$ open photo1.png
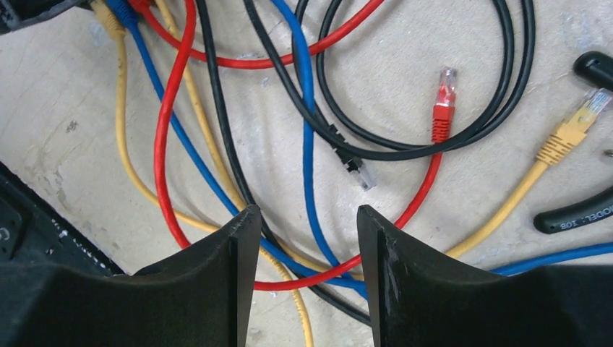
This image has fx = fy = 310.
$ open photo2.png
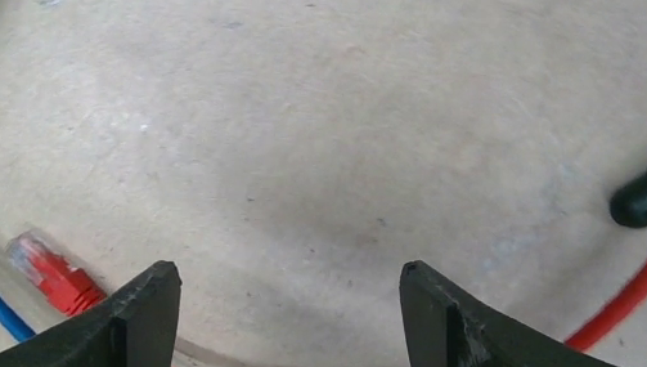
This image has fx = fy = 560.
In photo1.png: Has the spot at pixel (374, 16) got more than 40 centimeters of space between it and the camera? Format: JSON {"estimate": false}
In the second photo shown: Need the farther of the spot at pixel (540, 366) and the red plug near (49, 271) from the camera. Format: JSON {"estimate": "red plug near (49, 271)"}
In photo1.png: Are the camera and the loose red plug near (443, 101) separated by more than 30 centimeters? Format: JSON {"estimate": false}
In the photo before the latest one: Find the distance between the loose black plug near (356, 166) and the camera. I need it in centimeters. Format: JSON {"estimate_cm": 19.8}
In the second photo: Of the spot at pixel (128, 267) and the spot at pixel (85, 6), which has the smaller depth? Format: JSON {"estimate": "spot at pixel (85, 6)"}
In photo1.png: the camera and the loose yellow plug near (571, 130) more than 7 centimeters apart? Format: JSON {"estimate": true}
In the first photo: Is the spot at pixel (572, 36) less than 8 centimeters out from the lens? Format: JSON {"estimate": false}
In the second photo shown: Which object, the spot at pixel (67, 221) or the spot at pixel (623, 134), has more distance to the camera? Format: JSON {"estimate": "spot at pixel (67, 221)"}
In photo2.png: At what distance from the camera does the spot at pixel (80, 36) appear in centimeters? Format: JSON {"estimate_cm": 16.4}
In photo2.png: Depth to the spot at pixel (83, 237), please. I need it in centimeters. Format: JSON {"estimate_cm": 18.6}
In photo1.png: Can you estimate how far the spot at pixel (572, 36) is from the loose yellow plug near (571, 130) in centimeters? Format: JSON {"estimate_cm": 5.0}
